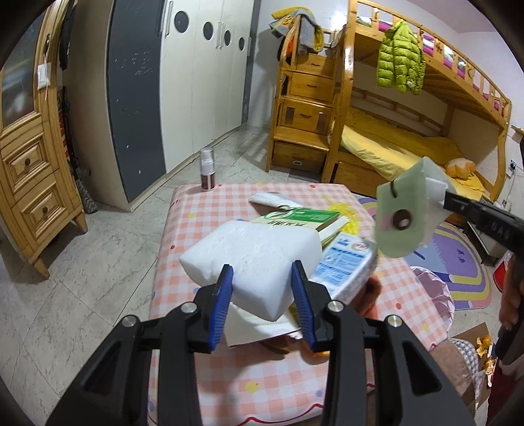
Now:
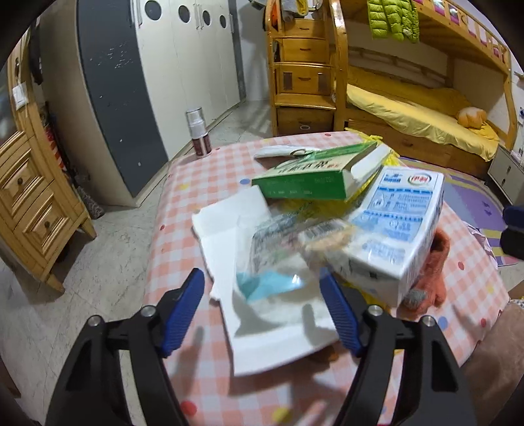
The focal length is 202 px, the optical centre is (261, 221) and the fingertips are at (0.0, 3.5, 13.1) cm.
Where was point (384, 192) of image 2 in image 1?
[335, 251]
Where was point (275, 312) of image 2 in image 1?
[252, 318]
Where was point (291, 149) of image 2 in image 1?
[279, 203]
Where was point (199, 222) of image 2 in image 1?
[203, 249]
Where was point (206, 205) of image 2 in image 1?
[208, 236]
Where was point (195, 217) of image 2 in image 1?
[200, 244]
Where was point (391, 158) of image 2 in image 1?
[351, 223]
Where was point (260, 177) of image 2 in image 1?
[252, 221]
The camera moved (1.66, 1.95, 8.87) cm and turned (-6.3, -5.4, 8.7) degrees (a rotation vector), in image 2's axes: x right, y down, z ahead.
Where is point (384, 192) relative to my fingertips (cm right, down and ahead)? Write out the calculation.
Match in image 1: (335, 251)
Lens distortion: too large to triangulate
Depth: about 13.6 cm
Right of the camera: about 9.7 cm
Down from the camera: about -2.3 cm
From the fingertips = (right, down, depth) - fingertips = (9.7, -2.3, 13.6) - (0.0, 3.5, 13.1) = (9.7, -5.8, 0.5) cm
Between the fingers? no
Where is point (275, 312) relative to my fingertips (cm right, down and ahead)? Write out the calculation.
Match in image 1: (252, 318)
Lens distortion: too large to triangulate
Depth: about 13.7 cm
Right of the camera: about 1.0 cm
Down from the camera: about 6.6 cm
From the fingertips = (right, down, depth) - fingertips = (1.0, 6.6, 13.7) - (0.0, 3.5, 13.1) = (1.0, 3.1, 0.6) cm
Between the fingers? no
